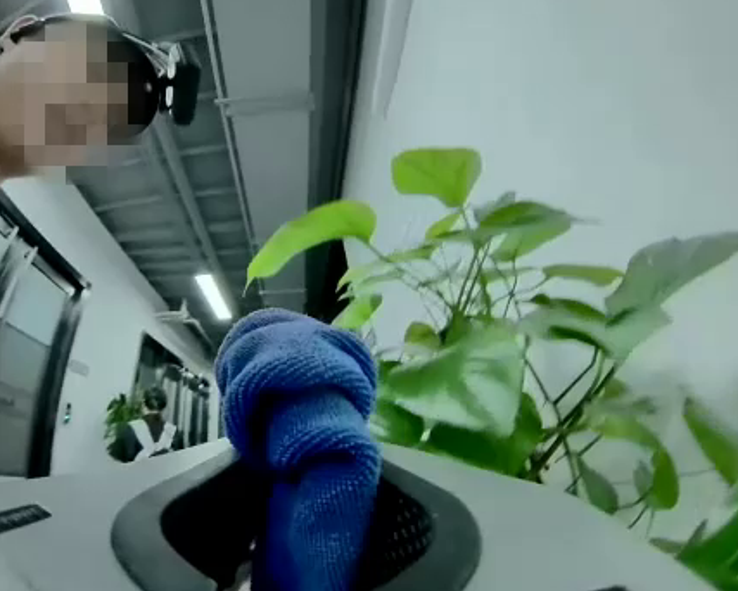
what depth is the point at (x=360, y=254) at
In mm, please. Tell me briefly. The point at (x=360, y=254) sits 2209 mm from the camera.
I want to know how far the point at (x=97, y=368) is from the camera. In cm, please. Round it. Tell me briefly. Looking through the camera, the point at (x=97, y=368) is about 186 cm away.
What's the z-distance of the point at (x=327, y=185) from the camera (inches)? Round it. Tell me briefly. Along the camera's viewing axis, the point at (x=327, y=185) is 102 in out.
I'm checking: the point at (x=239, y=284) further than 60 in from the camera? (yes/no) yes
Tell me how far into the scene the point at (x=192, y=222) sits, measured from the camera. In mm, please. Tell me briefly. Seen from the camera, the point at (x=192, y=222) lies at a depth of 2464 mm.
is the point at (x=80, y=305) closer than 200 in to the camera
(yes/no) yes
